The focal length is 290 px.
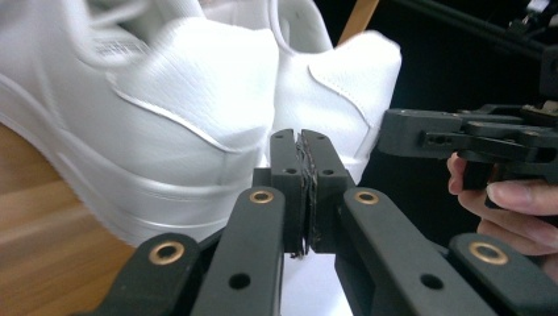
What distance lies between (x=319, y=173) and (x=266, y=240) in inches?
1.22

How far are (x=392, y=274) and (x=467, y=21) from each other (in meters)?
1.171

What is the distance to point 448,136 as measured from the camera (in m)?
0.162

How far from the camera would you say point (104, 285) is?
28.6 cm

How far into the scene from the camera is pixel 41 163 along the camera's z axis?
14.77 inches

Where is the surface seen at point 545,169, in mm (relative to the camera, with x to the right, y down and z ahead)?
(136, 6, 144)

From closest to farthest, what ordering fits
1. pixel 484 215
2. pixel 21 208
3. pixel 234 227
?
pixel 234 227 → pixel 484 215 → pixel 21 208

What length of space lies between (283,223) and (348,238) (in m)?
0.020

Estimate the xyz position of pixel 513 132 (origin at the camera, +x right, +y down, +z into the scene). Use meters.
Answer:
(0.128, -0.014, 0.153)

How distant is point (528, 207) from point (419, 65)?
104.2cm

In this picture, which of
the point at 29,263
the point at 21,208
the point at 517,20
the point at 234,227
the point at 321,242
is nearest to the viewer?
the point at 234,227

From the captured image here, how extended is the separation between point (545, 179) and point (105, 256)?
0.379 m

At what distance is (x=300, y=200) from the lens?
8.5 centimetres

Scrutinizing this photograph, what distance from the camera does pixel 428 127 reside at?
0.163m

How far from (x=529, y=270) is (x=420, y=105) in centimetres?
115.5

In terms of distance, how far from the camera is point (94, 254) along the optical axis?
1.006 feet

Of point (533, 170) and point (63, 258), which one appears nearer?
point (533, 170)

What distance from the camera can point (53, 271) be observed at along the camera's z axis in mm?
281

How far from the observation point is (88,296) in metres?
0.273

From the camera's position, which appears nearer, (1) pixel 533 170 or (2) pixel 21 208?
(1) pixel 533 170

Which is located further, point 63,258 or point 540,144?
point 63,258

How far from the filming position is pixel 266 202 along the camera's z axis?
75 mm

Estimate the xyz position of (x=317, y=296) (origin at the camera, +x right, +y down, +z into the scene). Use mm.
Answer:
(51, 178, 362)
